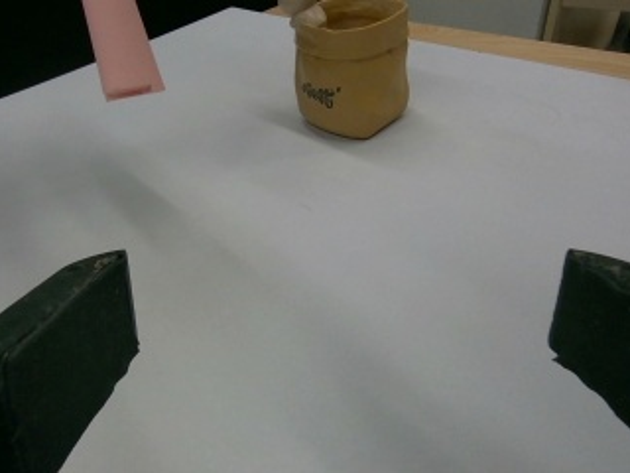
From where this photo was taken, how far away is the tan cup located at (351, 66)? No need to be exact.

27 cm

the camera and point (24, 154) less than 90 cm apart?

yes

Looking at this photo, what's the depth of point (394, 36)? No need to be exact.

27 cm

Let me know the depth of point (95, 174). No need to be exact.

33 cm

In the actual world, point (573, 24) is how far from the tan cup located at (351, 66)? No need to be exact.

149 cm

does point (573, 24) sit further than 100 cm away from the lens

yes

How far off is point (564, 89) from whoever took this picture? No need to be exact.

32 cm

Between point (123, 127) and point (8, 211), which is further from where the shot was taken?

point (123, 127)

